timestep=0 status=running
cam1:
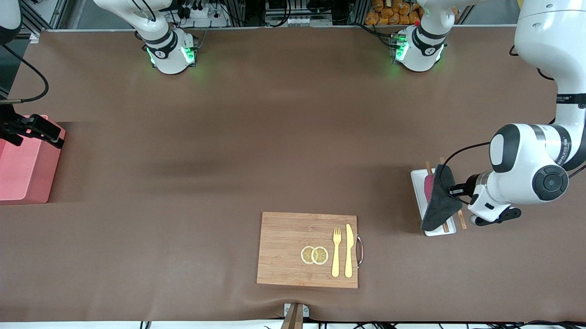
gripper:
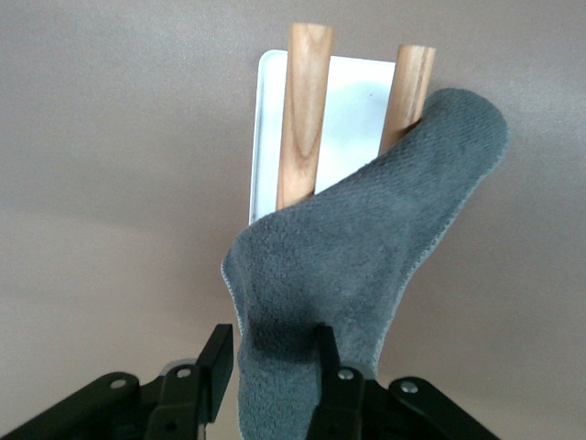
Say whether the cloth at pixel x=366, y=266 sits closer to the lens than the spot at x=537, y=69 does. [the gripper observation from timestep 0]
yep
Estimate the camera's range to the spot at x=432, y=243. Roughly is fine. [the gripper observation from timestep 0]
about 7 inches
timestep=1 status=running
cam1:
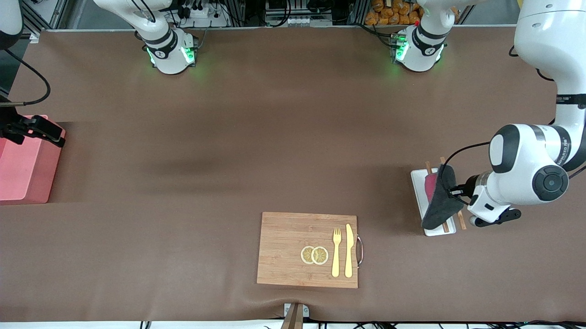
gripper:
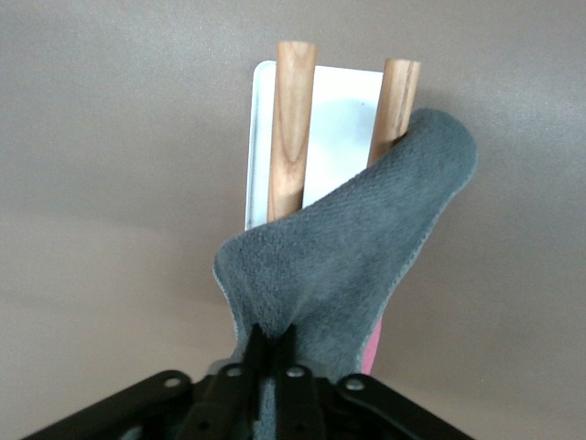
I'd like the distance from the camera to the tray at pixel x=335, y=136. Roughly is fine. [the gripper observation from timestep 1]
about 10 inches
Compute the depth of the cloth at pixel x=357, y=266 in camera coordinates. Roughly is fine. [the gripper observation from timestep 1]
about 6 inches
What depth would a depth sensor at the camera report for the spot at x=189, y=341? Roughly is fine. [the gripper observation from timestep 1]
about 13 inches
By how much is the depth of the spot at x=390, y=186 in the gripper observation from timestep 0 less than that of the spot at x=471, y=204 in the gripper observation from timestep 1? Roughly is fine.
5 inches
